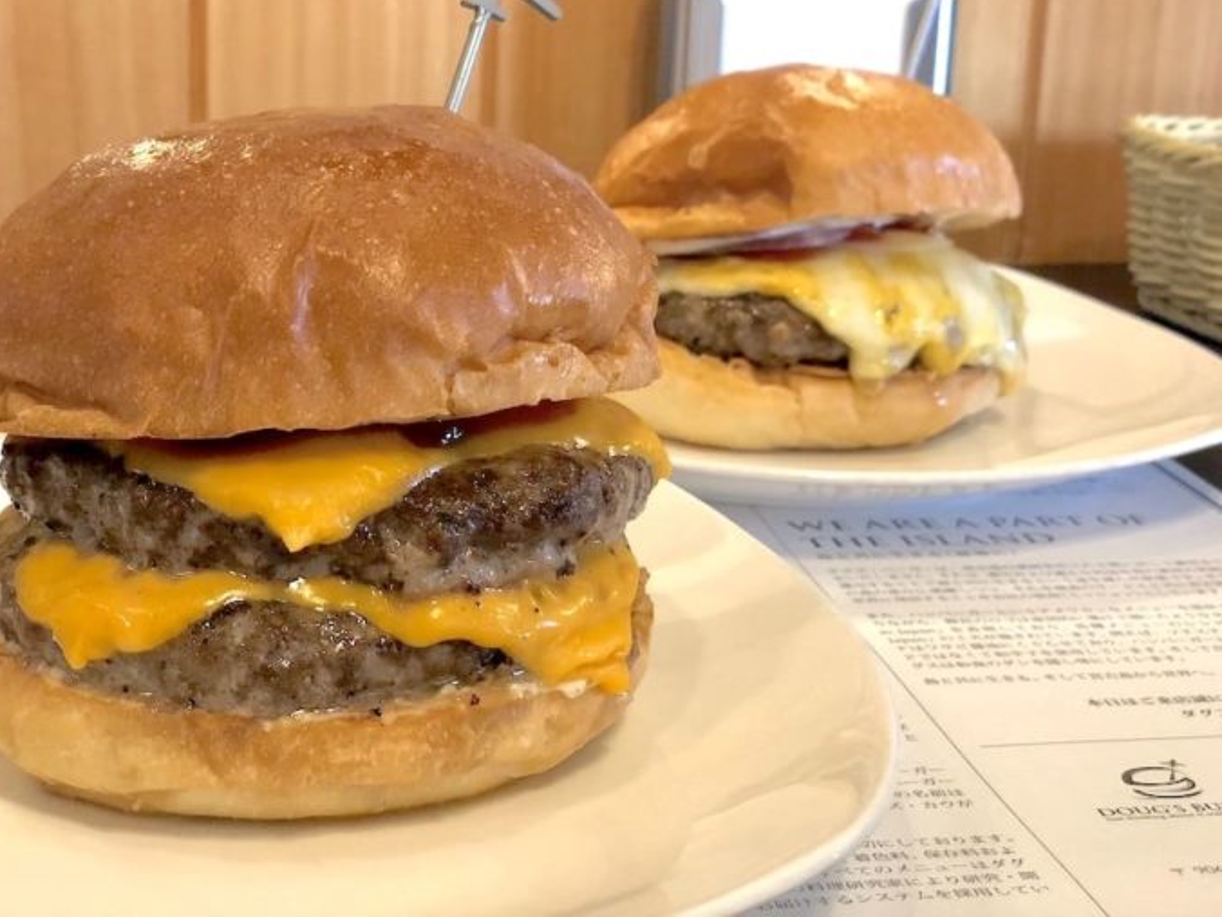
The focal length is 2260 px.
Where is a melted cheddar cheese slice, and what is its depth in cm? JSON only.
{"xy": [488, 617], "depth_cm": 33.8}
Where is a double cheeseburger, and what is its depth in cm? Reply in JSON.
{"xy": [304, 471], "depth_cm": 33.0}
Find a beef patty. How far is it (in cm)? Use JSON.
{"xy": [246, 650], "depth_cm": 33.2}
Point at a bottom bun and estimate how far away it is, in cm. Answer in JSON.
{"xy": [261, 747], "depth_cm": 32.8}
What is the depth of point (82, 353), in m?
0.331
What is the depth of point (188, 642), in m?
0.332
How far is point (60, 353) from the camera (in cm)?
33.3
